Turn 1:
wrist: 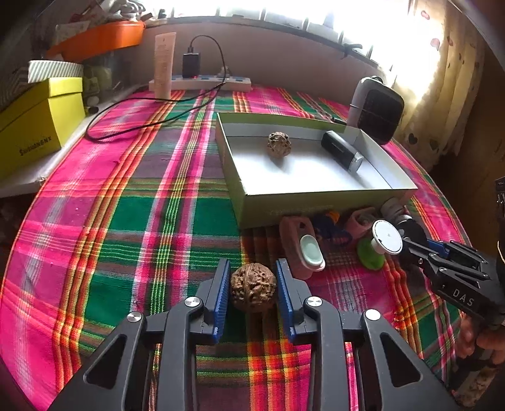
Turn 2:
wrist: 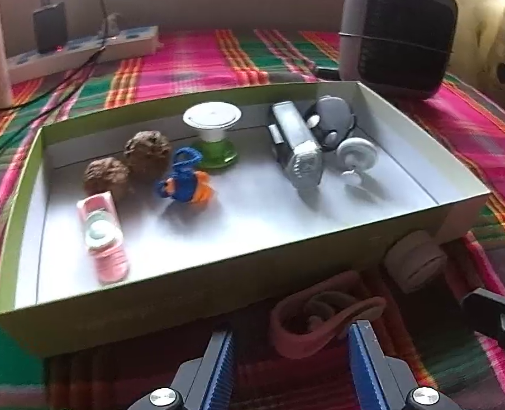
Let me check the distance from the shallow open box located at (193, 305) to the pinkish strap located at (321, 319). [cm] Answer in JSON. {"value_cm": 5.1}
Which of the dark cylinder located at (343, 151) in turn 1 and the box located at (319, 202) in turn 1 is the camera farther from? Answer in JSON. {"value": "dark cylinder"}
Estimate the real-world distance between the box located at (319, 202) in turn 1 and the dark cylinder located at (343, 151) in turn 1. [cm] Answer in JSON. {"value_cm": 13.2}
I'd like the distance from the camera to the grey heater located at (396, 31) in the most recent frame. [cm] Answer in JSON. {"value_cm": 27.8}
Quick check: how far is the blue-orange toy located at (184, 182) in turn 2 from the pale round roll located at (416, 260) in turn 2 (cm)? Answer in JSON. {"value_cm": 12.1}
